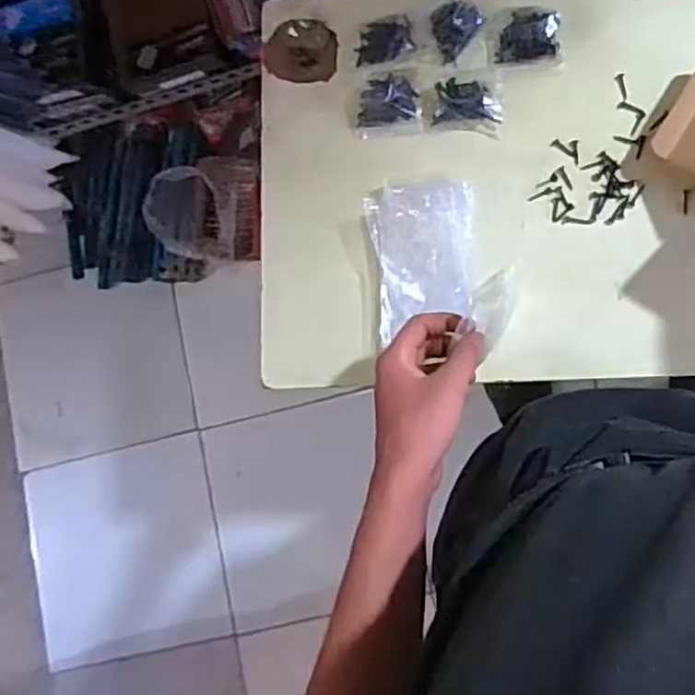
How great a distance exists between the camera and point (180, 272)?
1531 millimetres

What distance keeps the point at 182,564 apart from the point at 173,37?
112.8 cm

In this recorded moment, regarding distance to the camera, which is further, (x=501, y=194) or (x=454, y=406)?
(x=501, y=194)

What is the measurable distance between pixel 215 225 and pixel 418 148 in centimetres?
84.8

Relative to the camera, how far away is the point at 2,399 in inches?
69.02

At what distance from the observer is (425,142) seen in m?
0.669

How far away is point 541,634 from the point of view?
28.5 centimetres

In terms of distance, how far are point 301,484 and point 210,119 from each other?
777 mm

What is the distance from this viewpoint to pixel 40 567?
1670mm

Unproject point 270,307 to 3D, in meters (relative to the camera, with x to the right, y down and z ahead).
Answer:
(-0.070, -0.045, 0.732)

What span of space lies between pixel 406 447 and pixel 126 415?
1294 millimetres

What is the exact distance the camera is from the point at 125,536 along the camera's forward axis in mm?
1697

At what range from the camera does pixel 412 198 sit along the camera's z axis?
2.100ft

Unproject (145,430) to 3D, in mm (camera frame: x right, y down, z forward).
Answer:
(-414, 159, 1701)

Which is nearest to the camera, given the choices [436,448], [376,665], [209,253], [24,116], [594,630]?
[594,630]

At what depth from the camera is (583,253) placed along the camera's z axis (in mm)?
624

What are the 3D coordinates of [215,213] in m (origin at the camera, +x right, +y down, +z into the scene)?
(-0.249, -0.274, 1.445)

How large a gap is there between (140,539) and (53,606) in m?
0.186

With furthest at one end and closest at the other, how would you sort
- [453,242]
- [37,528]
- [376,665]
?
[37,528] > [453,242] > [376,665]

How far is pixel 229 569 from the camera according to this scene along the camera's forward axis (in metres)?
1.564

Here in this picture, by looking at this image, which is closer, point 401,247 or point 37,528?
point 401,247

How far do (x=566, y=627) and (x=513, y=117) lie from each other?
0.482 metres

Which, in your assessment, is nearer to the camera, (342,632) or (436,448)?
(342,632)
